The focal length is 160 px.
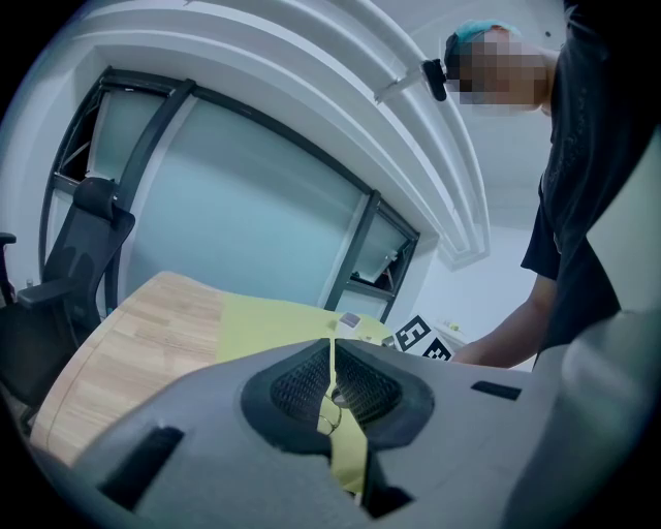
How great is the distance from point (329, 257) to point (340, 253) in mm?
102

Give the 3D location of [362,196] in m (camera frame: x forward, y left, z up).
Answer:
(1.336, -0.285, 0.604)

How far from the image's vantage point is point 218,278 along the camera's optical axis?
3.050 ft

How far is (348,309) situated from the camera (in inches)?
63.49

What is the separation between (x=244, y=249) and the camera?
975mm

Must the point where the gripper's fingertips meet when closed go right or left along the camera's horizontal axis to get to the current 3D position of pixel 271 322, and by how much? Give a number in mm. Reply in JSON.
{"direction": "left", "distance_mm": 239}

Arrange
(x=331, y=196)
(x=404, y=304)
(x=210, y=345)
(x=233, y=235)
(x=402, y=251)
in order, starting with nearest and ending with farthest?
(x=210, y=345), (x=233, y=235), (x=331, y=196), (x=404, y=304), (x=402, y=251)

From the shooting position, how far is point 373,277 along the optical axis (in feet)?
6.40

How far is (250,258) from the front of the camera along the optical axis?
101.0 centimetres

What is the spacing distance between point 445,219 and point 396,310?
48.22 inches

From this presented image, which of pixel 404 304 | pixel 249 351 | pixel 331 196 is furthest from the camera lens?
pixel 404 304

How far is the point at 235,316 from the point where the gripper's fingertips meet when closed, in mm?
533

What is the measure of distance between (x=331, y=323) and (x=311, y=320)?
0.388 ft

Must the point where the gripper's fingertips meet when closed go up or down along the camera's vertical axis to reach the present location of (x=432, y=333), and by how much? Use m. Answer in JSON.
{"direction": "down", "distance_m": 0.043}

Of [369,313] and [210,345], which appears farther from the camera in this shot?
[369,313]

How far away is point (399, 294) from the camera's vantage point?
5.907 feet

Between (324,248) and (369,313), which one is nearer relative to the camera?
(324,248)

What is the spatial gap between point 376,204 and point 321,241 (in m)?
0.60

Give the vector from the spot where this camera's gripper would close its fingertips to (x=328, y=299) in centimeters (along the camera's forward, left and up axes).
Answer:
(125.3, 2.3, -26.7)

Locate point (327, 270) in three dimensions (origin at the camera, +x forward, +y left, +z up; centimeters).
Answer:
(135.8, 2.3, -6.1)

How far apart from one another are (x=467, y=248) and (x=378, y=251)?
1.58 metres

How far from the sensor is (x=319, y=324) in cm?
72.8

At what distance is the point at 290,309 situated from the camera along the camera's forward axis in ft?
2.53

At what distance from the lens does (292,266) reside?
118.6 centimetres

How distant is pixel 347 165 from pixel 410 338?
48.84 inches

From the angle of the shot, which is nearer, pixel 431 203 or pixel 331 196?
pixel 331 196

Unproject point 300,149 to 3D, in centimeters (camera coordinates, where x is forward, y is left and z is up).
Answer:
(96.4, 21.9, 82.0)
